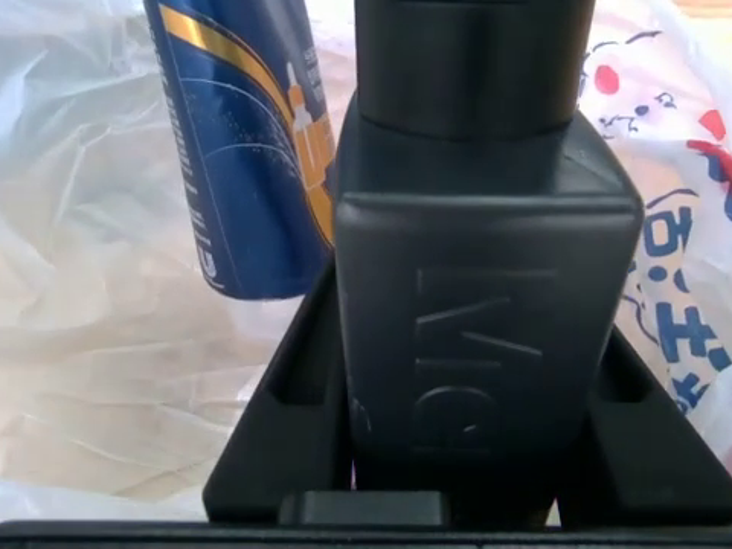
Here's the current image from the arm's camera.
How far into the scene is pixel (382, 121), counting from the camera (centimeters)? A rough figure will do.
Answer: 7 cm or so.
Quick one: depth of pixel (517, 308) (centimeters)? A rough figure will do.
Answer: Somewhere near 6 cm.
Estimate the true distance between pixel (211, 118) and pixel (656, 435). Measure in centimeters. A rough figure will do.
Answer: Best guess: 13 cm.
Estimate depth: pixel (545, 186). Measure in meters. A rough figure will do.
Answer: The camera is 0.06 m from pixel (545, 186).
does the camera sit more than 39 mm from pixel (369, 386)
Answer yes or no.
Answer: Yes.
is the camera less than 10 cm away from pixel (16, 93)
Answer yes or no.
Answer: No.
